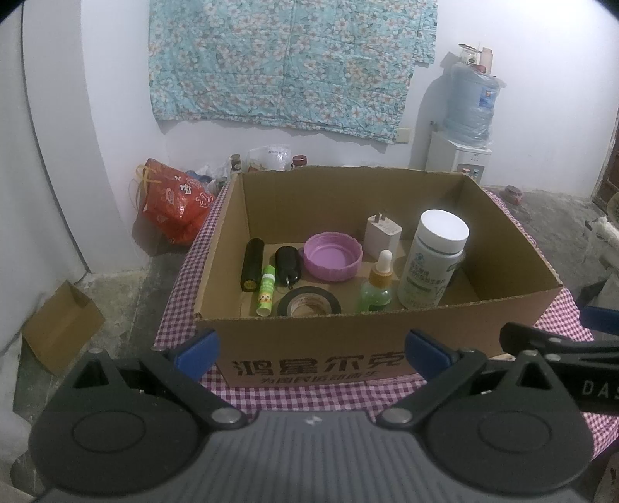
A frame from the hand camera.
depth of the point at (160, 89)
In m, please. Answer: 1.189 metres
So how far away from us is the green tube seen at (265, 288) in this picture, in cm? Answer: 42.5 centimetres
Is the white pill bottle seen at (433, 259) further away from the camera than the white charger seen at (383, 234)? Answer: no
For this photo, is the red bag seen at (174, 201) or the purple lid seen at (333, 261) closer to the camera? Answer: the purple lid
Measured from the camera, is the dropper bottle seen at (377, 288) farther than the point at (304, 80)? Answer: no
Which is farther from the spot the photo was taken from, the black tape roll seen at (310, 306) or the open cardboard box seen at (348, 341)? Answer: the black tape roll
